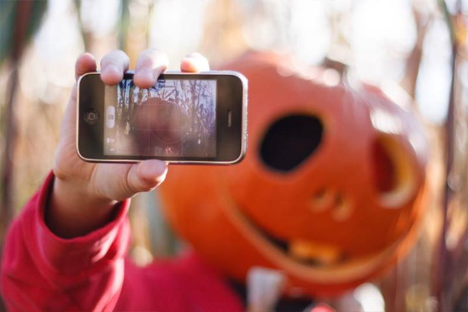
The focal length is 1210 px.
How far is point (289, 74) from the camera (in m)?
1.437
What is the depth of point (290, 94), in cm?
140.0
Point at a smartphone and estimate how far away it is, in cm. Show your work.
Location: (164, 119)
Endpoints: (76, 123), (246, 116)
Apparent size = √((246 - 76)² + (123 - 116)²) = 170 px
Actual size ≈ 11.9 cm
Distance from the camera = focal length × actual size / apparent size = 1210 × 11.9 / 170 = 84.7 cm
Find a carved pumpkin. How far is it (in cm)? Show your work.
Location: (306, 182)
Endpoints: (177, 230), (422, 139)
Apparent size = √((422 - 177)² + (230 - 139)²) = 261 px
Actual size ≈ 30.5 cm
Distance from the camera = focal length × actual size / apparent size = 1210 × 30.5 / 261 = 141.4 cm
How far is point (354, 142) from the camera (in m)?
1.401
